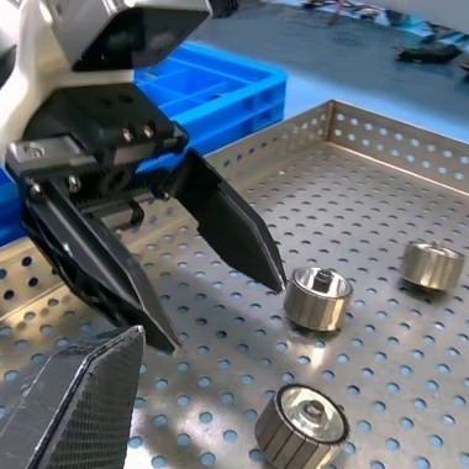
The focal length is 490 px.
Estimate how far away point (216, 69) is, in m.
0.475
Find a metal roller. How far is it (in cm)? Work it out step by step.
Pixel: (301, 431)
Opposite edges: (274, 467), (326, 398)
Size in the image = √((326 − 274)² + (467 − 398)²) = 86 px
Actual size ≈ 3.6 cm
Depth = focal length × actual size ÷ size in the image = 490 × 3.6 ÷ 86 = 20.5 cm
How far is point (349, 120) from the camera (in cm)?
44.5
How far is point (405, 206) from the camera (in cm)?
38.4
